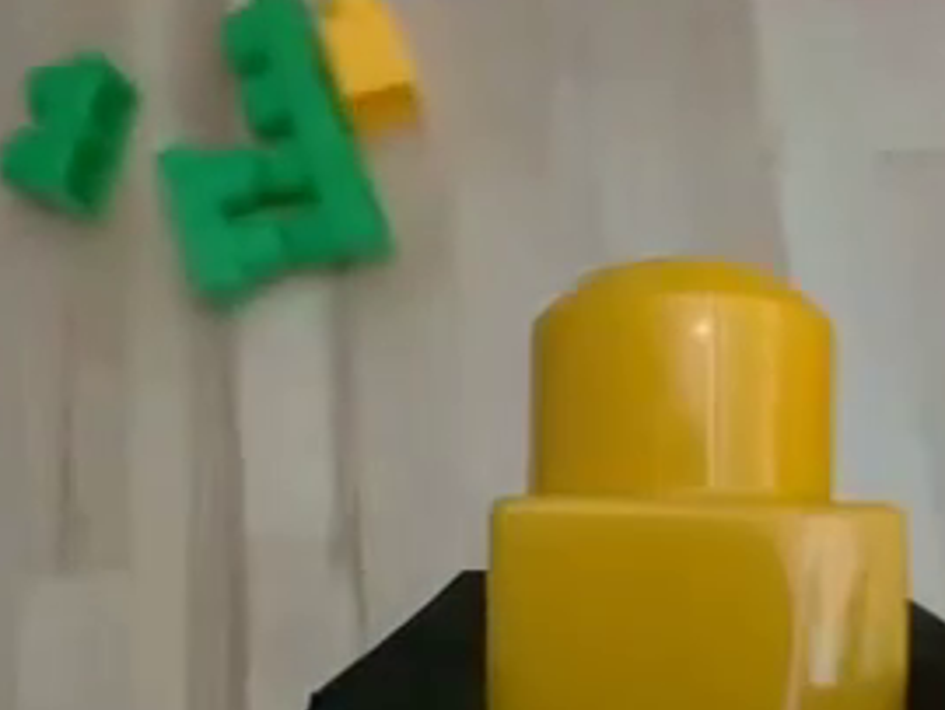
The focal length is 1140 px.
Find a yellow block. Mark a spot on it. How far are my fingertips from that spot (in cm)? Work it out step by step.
Where the fingertips would meet: pixel (692, 614), depth ≈ 10.9 cm
Yellow block: pixel (680, 701), depth ≈ 7.8 cm
Ahead = object depth − fingertip depth = 7.8 − 10.9 = -3.1 cm
Right of the fingertips ≈ -0.4 cm
Down from the fingertips ≈ 0.1 cm
Straight-line distance = √(ahead² + right² + down²) = √((-3.1)² + (-0.4)² + 0.1²) = 3.1 cm
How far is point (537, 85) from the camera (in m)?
0.507
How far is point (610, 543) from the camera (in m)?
0.081
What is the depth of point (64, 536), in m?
0.468
